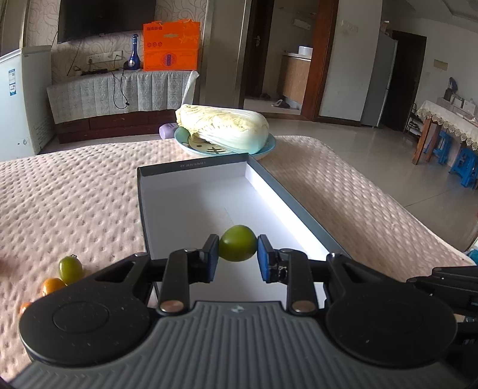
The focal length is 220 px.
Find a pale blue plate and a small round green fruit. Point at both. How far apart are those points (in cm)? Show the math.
Pale blue plate: pixel (269, 146), depth ≈ 41.6 cm
Small round green fruit: pixel (237, 248), depth ≈ 13.9 cm
Difference across the image ≈ 13.0 cm
Depth difference = 41.6 - 13.9 = 27.7 cm
Straight-line distance = √(difference across the image² + depth difference²) = √(13.0² + 27.7²) = 30.6 cm
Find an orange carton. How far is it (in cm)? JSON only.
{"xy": [171, 44], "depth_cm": 126.4}
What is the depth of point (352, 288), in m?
0.062
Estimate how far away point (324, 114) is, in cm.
248.4
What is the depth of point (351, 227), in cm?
28.7
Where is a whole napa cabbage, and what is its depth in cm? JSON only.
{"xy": [223, 129], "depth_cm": 39.2}
